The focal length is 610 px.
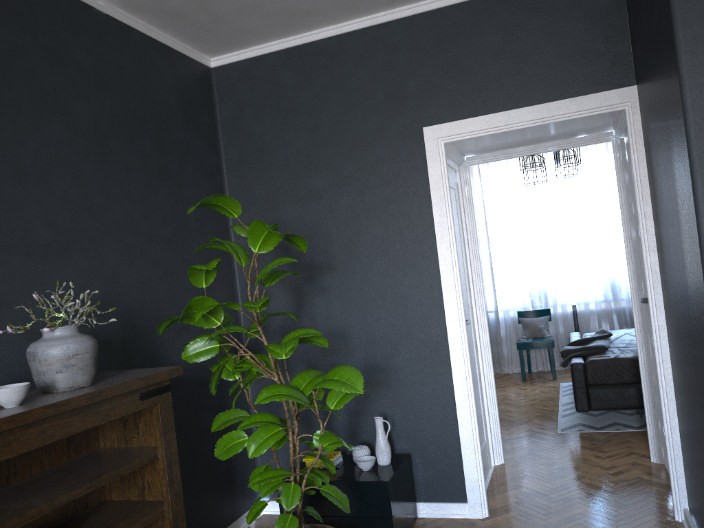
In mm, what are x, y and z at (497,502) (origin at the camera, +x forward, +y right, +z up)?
(3697, 882, -1390)

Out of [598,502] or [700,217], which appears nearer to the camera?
[700,217]

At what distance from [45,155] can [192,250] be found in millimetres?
1091

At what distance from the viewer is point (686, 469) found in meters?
3.05

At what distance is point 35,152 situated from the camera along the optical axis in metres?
2.59

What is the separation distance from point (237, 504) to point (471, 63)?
297cm

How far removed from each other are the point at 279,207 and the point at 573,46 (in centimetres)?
194

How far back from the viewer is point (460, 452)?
140 inches

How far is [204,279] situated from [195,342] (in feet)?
0.98

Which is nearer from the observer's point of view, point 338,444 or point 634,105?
point 338,444

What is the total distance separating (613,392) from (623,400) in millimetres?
94

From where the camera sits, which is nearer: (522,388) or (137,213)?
(137,213)

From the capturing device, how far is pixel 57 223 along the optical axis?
266 cm

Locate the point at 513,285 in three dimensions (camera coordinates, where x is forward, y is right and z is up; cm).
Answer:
(781, 208, -15)

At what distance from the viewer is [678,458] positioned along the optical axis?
3.14 meters

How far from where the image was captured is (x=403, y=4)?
11.6 ft

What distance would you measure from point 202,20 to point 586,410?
4.03m

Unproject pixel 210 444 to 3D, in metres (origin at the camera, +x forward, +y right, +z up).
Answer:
(3.54, -0.82, -0.99)

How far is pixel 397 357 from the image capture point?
3670 millimetres

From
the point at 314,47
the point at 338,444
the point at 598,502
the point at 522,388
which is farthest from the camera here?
the point at 522,388

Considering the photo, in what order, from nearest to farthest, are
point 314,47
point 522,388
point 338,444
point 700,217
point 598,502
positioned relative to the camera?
point 700,217
point 338,444
point 598,502
point 314,47
point 522,388

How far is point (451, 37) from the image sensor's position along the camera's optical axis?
350 cm

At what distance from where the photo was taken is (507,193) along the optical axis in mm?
7849
